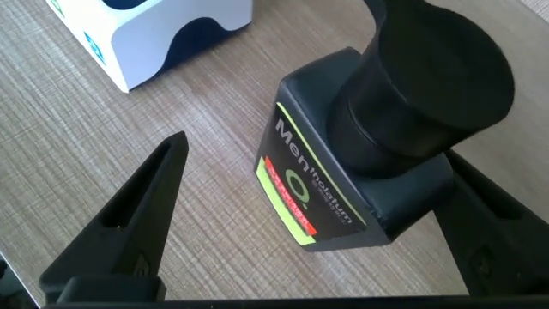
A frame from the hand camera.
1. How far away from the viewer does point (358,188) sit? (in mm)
86 millimeters
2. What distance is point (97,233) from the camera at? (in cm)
7.3 centimeters
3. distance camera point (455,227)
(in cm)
9.1 centimeters
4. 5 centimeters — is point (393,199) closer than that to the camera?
no
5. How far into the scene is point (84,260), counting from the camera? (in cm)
6.6 centimeters
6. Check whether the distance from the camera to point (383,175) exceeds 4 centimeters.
yes
